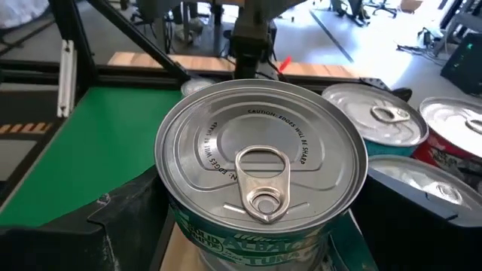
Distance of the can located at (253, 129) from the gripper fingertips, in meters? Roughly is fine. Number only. 0.02
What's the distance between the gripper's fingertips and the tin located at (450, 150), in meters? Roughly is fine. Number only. 0.18
